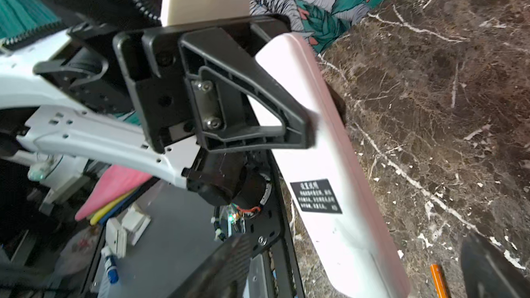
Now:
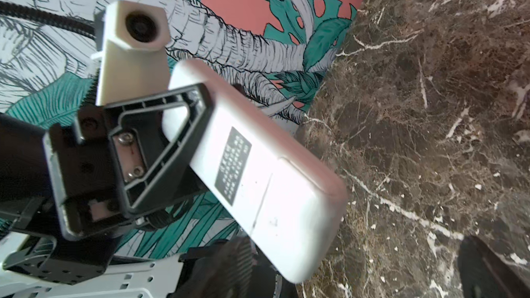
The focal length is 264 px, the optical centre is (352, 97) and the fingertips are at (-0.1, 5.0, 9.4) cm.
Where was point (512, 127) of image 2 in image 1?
[521, 155]
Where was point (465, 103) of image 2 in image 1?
[489, 120]
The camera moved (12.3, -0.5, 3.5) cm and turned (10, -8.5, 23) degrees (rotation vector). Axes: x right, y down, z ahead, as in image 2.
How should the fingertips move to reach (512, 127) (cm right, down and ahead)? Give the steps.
Match in image 1: (521, 155)
Lens distortion: small
Without the rotation = (521, 155) rotated by (-10, 8.5, -23) degrees = (610, 122)
Disparity in x = 610 - 512 = 98 px
Pixels from centre = 610 - 352 = 258 px
Depth = (focal length · move right - pixels from centre · move ahead) / disparity = (264 · 12.3 - 258 · 3.5) / 98 = (3247.2 - 903) / 98 = 2344.2 / 98 = 23.9 cm
Right of the camera = (x - centre x) · depth / focal length = (512 - 352) · 23.9 / 264 = 14.5 cm
Down from the camera = (y - centre y) · depth / focal length = (127 - 97) · 23.9 / 264 = 2.7 cm
From the fingertips = (right, down, depth) - fingertips = (14.5, 2.7, 23.9) - (-0.1, 5.0, 9.4) = (14.6, -2.3, 14.5) cm
If I closed now, would that point be between the fingertips? no
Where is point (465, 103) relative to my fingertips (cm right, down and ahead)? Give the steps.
Match in image 1: (489, 120)
Lens distortion: small
Without the rotation = (489, 120) rotated by (-10, 8.5, -23) degrees = (552, 100)
Disparity in x = 552 - 465 = 87 px
Pixels from centre = 552 - 352 = 200 px
Depth = (focal length · move right - pixels from centre · move ahead) / disparity = (264 · 12.3 - 200 · 3.5) / 87 = (3247.2 - 700) / 87 = 2547.2 / 87 = 29.3 cm
Right of the camera = (x - centre x) · depth / focal length = (465 - 352) · 29.3 / 264 = 12.5 cm
Down from the camera = (y - centre y) · depth / focal length = (103 - 97) · 29.3 / 264 = 0.7 cm
From the fingertips = (right, down, depth) - fingertips = (12.5, 0.7, 29.3) - (-0.1, 5.0, 9.4) = (12.6, -4.3, 19.9) cm
If I closed now, would that point be between the fingertips? no
